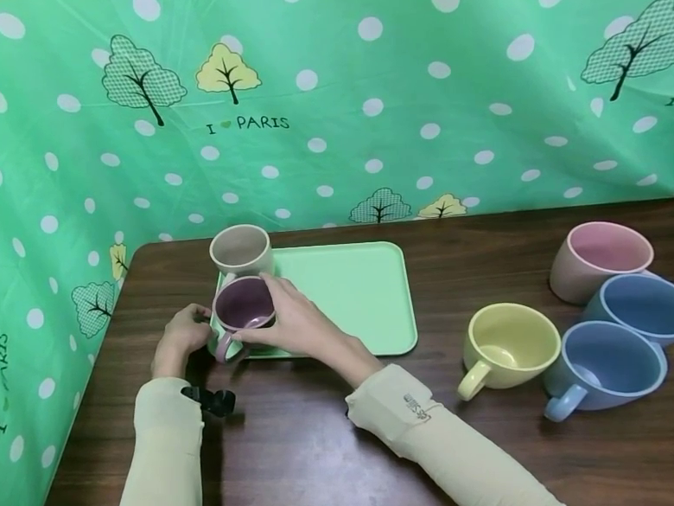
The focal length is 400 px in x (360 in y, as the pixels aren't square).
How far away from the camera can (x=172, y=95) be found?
1.635ft

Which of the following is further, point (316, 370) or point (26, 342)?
point (316, 370)

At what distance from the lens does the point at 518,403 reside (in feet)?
1.680

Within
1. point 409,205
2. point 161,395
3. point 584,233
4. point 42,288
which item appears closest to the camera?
point 161,395

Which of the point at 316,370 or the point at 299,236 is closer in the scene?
the point at 316,370

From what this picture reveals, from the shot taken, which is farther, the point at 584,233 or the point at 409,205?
the point at 409,205

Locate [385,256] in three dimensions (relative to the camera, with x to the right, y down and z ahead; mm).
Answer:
(77, 7, 669)

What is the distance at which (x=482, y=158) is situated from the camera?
24.24 inches

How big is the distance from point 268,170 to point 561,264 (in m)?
0.435

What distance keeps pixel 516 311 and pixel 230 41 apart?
0.463 metres

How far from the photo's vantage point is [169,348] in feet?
1.533

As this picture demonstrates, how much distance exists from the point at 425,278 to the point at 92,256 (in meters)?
0.519

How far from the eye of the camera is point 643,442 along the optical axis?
0.477m

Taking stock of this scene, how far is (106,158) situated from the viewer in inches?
22.69

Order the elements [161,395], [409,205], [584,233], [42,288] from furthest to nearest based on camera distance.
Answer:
[409,205], [584,233], [42,288], [161,395]

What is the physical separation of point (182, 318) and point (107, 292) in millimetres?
200

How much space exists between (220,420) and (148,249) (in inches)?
16.35

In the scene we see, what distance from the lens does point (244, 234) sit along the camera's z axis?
58.5 centimetres

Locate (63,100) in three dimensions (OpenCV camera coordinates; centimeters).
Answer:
(-34.8, -21.6, 48.8)

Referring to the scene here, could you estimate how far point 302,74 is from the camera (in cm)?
49.1

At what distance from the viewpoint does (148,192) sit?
0.649m

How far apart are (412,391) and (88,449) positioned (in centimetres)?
43.9

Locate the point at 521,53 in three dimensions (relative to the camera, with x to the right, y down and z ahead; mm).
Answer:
(181, -219, 435)
